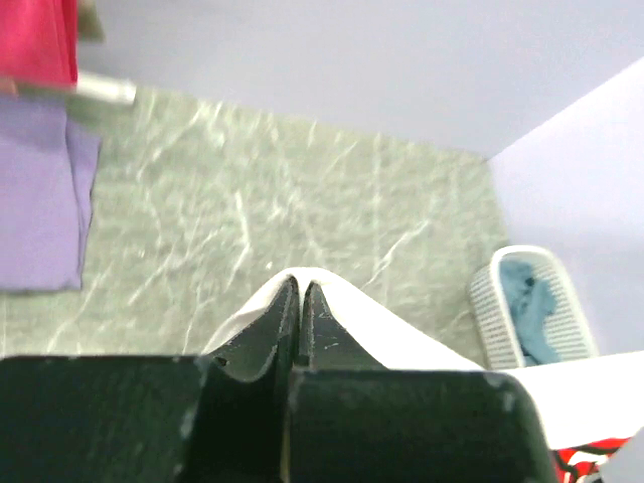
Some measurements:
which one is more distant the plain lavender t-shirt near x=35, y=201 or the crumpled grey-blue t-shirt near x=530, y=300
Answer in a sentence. When the plain lavender t-shirt near x=35, y=201 and the crumpled grey-blue t-shirt near x=530, y=300 are compared by camera distance, the farther is the crumpled grey-blue t-shirt.
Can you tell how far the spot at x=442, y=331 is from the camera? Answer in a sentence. The spot at x=442, y=331 lies at roughly 70.9 cm from the camera.
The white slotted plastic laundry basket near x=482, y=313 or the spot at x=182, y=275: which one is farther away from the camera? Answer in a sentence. Of the white slotted plastic laundry basket near x=482, y=313 and the spot at x=182, y=275, the one farther from the camera is the white slotted plastic laundry basket near x=482, y=313.
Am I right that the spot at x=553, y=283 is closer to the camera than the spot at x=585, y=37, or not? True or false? false
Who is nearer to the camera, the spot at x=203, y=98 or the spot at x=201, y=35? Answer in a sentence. Of the spot at x=203, y=98 and the spot at x=201, y=35, the shallower in depth is the spot at x=201, y=35.
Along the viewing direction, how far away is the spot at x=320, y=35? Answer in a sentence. From the viewpoint of this photo, the spot at x=320, y=35 is 57.2 cm away.
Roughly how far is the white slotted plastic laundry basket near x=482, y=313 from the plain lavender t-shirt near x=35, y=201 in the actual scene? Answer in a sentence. The straight-line distance between the white slotted plastic laundry basket near x=482, y=313 and the plain lavender t-shirt near x=35, y=201 is 71.3 cm.
